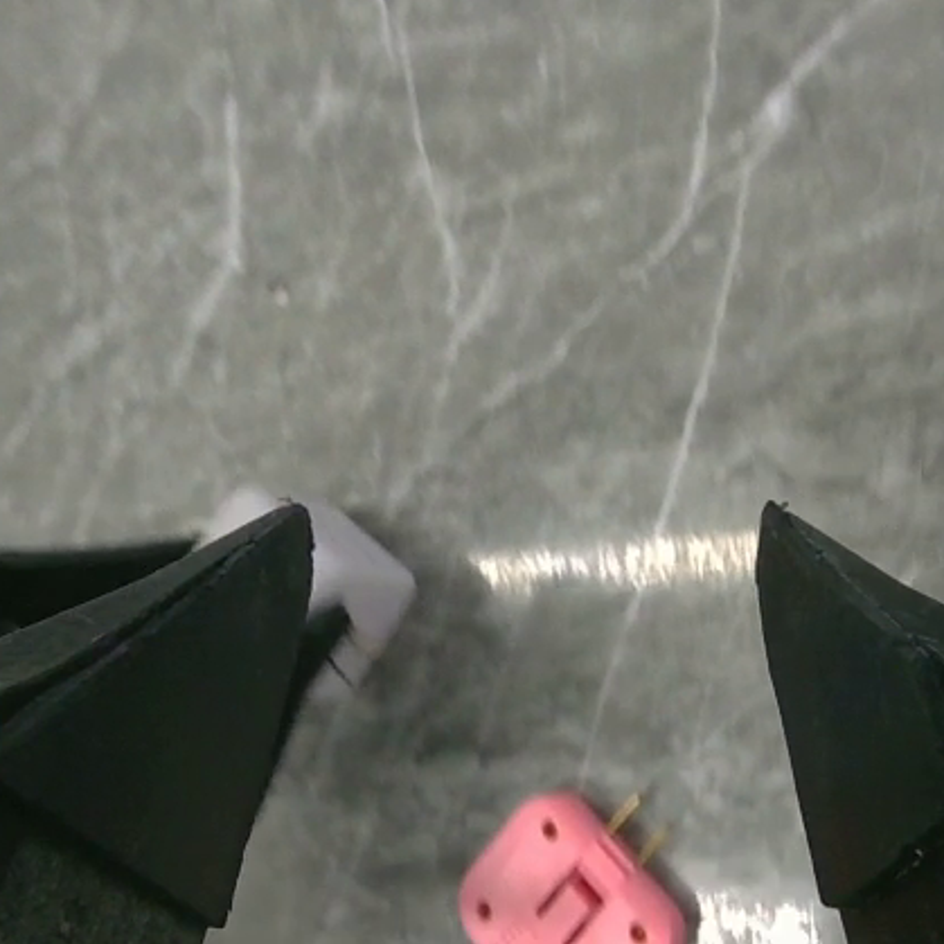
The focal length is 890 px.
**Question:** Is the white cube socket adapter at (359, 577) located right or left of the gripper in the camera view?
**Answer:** left

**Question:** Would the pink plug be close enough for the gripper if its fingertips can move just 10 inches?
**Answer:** yes

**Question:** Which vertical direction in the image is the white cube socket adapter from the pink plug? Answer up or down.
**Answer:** up

